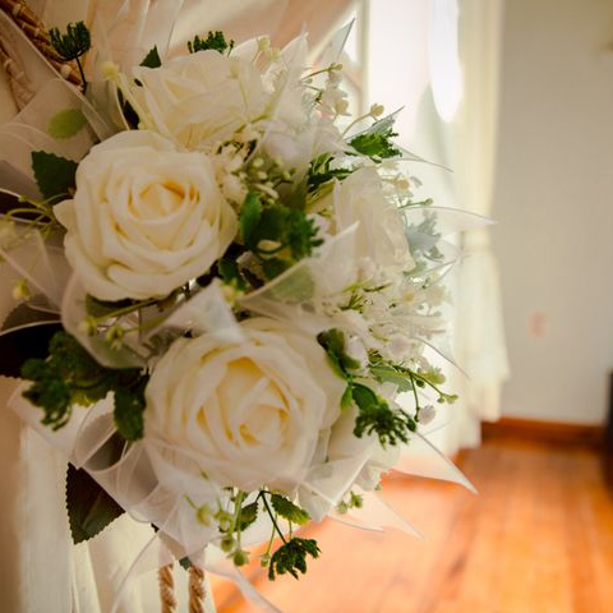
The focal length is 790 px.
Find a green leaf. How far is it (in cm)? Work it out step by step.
Position in the image: (88, 505)
Edge pixels: (72, 465), (96, 534)
Apparent span = √((96 − 72)² + (534 − 465)²) = 73 px
Real span ≈ 3.3 cm
Depth = focal length × real span ÷ apparent span = 790 × 3.3 ÷ 73 = 35.7 cm
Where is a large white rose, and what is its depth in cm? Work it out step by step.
Position in the image: (243, 405)
Edge pixels: (146, 423), (342, 390)
Apparent span = √((342 − 146)² + (423 − 390)²) = 199 px
Real span ≈ 7.8 cm
Depth = focal length × real span ÷ apparent span = 790 × 7.8 ÷ 199 = 31.0 cm
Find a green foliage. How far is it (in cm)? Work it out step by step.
Position in the image: (75, 382)
Edge pixels: (22, 372), (142, 393)
Apparent span = √((142 − 22)² + (393 − 372)²) = 122 px
Real span ≈ 4.8 cm
Depth = focal length × real span ÷ apparent span = 790 × 4.8 ÷ 122 = 31.1 cm
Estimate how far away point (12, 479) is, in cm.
38.3
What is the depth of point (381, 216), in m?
0.35
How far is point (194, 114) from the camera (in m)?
0.34
